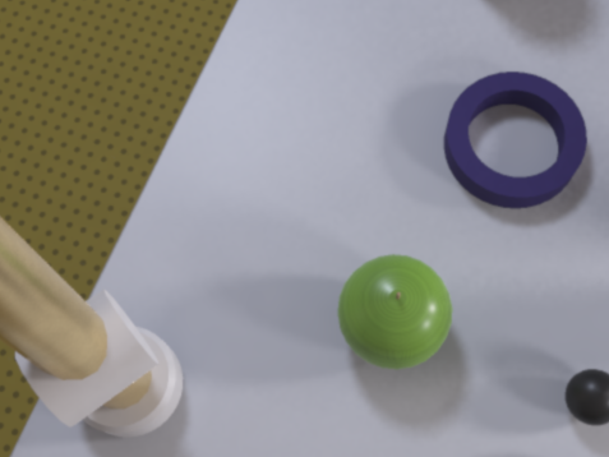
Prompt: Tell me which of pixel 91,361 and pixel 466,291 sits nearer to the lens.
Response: Pixel 91,361.

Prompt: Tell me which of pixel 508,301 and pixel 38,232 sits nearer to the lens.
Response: Pixel 508,301.

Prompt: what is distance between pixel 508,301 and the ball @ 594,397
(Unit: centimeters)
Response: 9.9 cm.

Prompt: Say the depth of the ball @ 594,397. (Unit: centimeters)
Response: 55.2 cm.

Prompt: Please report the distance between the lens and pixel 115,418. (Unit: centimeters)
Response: 56.9 cm.

